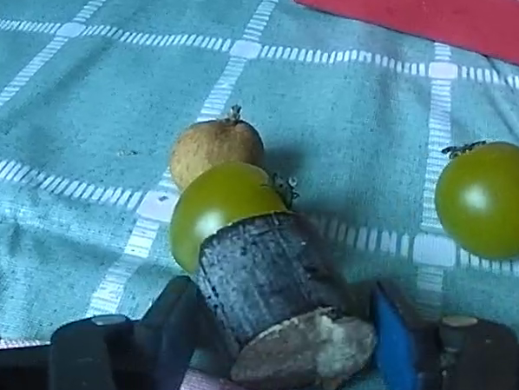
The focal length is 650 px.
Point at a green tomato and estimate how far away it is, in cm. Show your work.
Pixel: (490, 190)
Opposite edges: (491, 142), (491, 258)
Span in pixels = 258 - 142 = 116 px
True span ≈ 3.5 cm
Distance from the camera = focal length * true span / span in pixels = 650 * 3.5 / 116 = 19.6 cm
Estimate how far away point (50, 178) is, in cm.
21.9
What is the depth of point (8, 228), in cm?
20.0
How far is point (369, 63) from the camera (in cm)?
28.1
